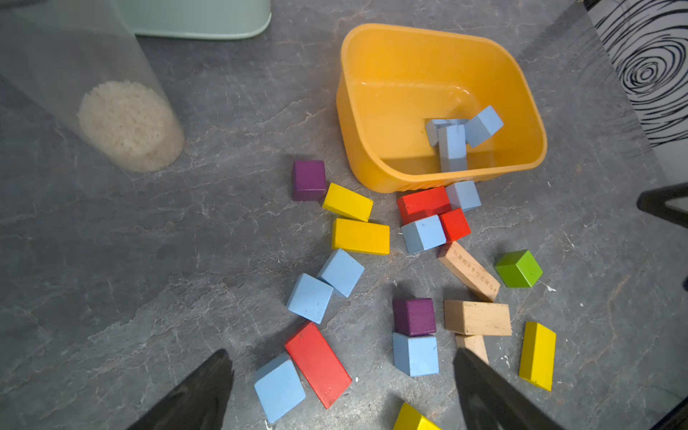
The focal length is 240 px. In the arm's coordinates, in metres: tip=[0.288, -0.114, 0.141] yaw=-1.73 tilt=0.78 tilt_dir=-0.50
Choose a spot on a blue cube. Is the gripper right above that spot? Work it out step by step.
Blue cube: pixel (311, 293)
Spot straight below the gripper: (300, 318)
Gap right in the image ≈ 0.009 m
Gap up in the image ≈ 0.018 m
Image right, in the arm's axes = (cos(yaw), sin(yaw)) = (cos(-1.73), sin(-1.73)) = (-0.159, -0.987)
Image up, in the arm's axes = (-sin(yaw), cos(yaw)) = (0.987, -0.159)
Move = gap right * image right + gap up * image up = 0.009 * (-0.159, -0.987) + 0.018 * (0.987, -0.159) = (0.016, -0.012) m
New position = tip + move = (0.288, -0.114) + (0.016, -0.012) = (0.304, -0.126) m
Length of the move = sqrt(0.016^2 + (-0.012)^2) = 0.02000 m
Lined up (within 0.02 m)? 0.02000 >= 0.02, so no
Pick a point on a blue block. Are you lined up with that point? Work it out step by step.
Blue block: pixel (416, 360)
Spot straight below the gripper: (300, 318)
Gap right in the image ≈ 0.104 m
Gap up in the image ≈ -0.038 m
Image right, in the arm's axes = (cos(yaw), sin(yaw)) = (cos(-1.73), sin(-1.73)) = (-0.159, -0.987)
Image up, in the arm's axes = (-sin(yaw), cos(yaw)) = (0.987, -0.159)
Move = gap right * image right + gap up * image up = 0.104 * (-0.159, -0.987) + (-0.038) * (0.987, -0.159) = (-0.054, -0.097) m
New position = tip + move = (0.288, -0.114) + (-0.054, -0.097) = (0.234, -0.211) m
Length of the move = sqrt((-0.054)^2 + (-0.097)^2) = 0.111 m
Lined up (within 0.02 m)? 0.111 >= 0.02, so no
